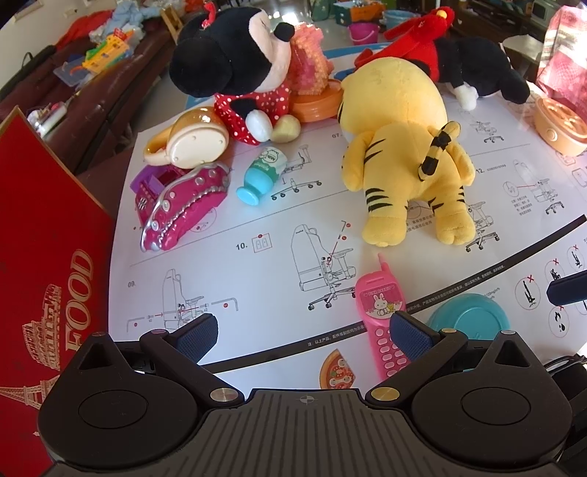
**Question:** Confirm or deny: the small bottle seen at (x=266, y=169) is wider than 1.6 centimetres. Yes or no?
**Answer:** Yes

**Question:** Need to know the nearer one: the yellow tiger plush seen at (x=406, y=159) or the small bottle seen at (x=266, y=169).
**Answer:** Should be the yellow tiger plush.

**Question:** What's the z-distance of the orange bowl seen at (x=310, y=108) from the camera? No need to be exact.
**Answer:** Roughly 29 centimetres from the viewpoint.

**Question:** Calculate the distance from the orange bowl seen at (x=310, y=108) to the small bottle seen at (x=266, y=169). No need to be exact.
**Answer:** Roughly 11 centimetres.

